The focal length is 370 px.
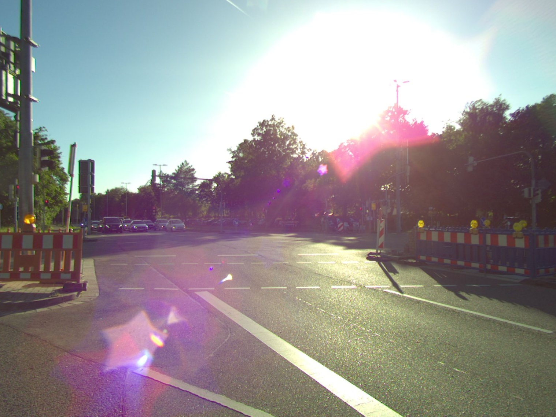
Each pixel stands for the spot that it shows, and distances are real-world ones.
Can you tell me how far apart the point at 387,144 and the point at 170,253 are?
43576mm

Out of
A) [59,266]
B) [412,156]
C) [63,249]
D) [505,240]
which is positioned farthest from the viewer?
[412,156]

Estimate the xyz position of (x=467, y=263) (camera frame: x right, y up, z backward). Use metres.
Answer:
(4.70, -1.34, -9.41)

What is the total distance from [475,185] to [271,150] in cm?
3064

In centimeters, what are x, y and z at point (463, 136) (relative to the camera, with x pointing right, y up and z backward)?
(2750, 1047, -5640)

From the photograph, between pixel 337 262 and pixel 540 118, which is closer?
pixel 337 262

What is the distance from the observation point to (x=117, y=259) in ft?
41.4

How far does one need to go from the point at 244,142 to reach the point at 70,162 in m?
51.3

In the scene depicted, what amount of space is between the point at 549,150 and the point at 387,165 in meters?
19.1

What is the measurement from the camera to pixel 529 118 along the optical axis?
48.8m

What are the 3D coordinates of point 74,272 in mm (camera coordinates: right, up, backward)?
(-5368, -1653, -9340)

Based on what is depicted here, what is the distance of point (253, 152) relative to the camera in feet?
195

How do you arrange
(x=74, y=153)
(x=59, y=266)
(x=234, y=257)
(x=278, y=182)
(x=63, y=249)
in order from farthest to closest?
(x=278, y=182) > (x=234, y=257) > (x=59, y=266) > (x=74, y=153) > (x=63, y=249)

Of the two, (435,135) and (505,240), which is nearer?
(505,240)

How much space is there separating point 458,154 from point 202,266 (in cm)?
4568

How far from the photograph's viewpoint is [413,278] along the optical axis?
8.80 m

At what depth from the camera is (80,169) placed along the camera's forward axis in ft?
120

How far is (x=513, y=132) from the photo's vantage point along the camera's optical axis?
175ft

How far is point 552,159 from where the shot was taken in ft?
151

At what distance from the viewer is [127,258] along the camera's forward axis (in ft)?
42.6

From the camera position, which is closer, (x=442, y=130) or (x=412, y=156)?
(x=412, y=156)

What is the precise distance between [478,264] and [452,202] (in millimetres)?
41390

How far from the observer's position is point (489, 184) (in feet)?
155
